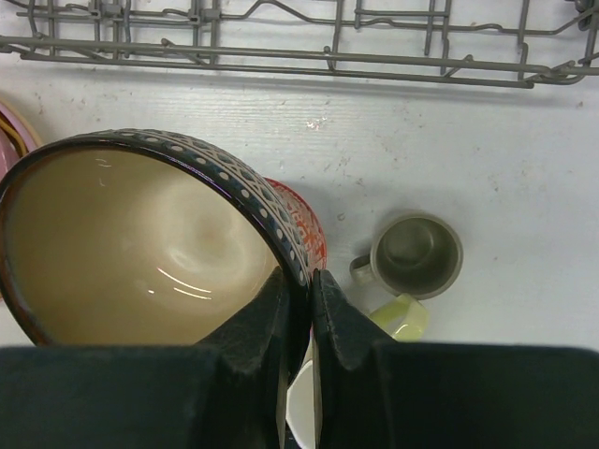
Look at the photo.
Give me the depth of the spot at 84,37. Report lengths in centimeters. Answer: Its depth is about 35 centimeters.
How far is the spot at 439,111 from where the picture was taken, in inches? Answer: Depth: 13 inches.
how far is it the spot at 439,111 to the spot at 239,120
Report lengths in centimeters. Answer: Around 17 centimeters.
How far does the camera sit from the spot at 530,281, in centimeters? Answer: 34 centimeters from the camera.
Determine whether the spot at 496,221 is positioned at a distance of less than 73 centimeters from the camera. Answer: yes
